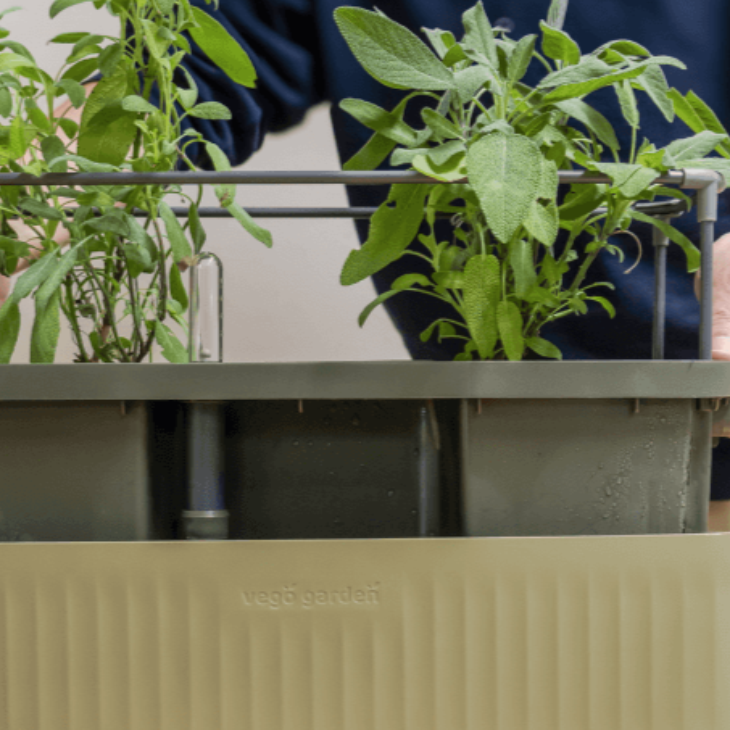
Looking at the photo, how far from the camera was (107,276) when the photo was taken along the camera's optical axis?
1.80 feet

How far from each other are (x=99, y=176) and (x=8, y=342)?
13 centimetres

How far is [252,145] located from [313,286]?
0.55 feet

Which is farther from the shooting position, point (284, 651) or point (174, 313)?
point (174, 313)

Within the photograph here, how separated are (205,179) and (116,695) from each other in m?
0.30

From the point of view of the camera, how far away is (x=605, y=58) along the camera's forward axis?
22.7 inches

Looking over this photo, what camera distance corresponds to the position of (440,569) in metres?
0.46

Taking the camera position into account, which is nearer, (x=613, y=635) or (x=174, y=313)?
(x=613, y=635)

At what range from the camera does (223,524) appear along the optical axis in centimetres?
47

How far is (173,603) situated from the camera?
45 cm

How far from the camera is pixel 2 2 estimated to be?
0.91 metres

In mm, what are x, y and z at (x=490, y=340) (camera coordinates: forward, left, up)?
(511, -78, 15)

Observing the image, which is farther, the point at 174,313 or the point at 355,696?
the point at 174,313

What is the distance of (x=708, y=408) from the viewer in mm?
484

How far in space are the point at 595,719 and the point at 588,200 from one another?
12.7 inches

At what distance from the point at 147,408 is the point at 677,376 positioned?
30 centimetres

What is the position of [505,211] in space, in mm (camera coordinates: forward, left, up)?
(443, -75, 81)

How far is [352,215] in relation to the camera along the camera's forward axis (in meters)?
0.69

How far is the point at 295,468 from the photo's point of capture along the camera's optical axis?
496 mm

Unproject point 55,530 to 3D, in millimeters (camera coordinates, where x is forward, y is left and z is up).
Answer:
(462, 182, -97)

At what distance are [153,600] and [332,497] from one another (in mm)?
123
